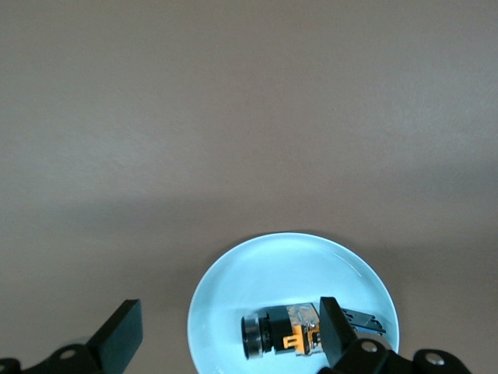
**Question:** How close are the fingertips to the switch at (283, 336), distance-wise?
**Answer:** Around 10.0 centimeters.

**Question:** By how much should the gripper move forward to bring its tips level with the blue plate at (288, 266)?
**Answer:** Around 10.5 centimeters.

**Question:** left or right to line up w/ the blue plate at (288, 266)?
**Answer:** Right.

